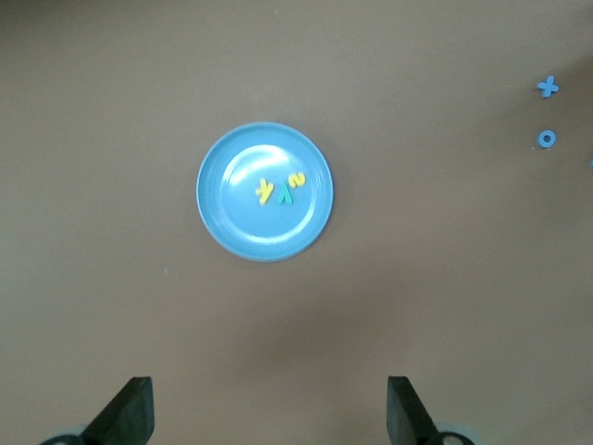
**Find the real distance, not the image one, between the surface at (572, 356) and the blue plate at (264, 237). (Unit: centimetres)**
Approximately 53.3 centimetres

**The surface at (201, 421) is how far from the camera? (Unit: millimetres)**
Approximately 636 millimetres

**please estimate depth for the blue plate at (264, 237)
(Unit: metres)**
Approximately 0.601 metres

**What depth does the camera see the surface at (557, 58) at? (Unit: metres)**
Approximately 0.586 metres

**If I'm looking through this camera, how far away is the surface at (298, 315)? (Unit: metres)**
Approximately 0.620 metres

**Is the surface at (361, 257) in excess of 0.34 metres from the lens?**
Yes

